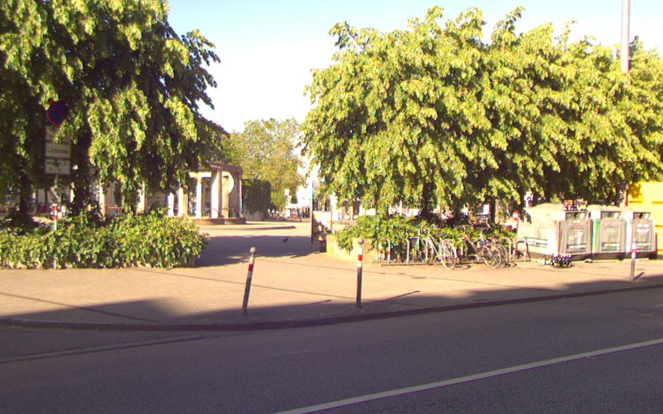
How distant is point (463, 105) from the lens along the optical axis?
16299mm

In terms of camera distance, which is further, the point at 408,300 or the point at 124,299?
the point at 408,300

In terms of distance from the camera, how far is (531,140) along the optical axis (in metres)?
18.3

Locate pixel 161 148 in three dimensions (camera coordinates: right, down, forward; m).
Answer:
(-3.84, -1.26, 13.17)

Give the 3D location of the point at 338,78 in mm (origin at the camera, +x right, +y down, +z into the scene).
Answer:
(162, -3432, 16621)

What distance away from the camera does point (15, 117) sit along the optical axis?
39.1 ft

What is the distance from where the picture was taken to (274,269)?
13.5 metres

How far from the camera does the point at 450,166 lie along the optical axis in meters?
16.1

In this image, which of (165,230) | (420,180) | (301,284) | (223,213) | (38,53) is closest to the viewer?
(301,284)

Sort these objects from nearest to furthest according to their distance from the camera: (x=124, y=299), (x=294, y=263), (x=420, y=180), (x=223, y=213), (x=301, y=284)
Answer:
(x=124, y=299), (x=301, y=284), (x=294, y=263), (x=420, y=180), (x=223, y=213)

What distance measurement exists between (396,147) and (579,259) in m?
6.47

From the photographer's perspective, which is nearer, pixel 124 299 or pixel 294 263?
pixel 124 299

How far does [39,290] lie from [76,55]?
213 inches

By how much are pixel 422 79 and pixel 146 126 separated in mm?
7090

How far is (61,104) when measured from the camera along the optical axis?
13.1m

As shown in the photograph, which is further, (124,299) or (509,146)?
(509,146)

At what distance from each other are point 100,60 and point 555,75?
515 inches

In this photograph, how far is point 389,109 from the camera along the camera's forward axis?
53.3 feet

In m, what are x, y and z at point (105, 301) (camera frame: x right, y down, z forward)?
(-3.45, 1.39, 8.88)

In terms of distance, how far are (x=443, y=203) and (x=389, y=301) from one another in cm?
787

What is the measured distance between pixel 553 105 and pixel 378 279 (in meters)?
9.75

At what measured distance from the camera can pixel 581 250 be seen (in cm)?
1824

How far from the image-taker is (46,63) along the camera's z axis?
12011mm
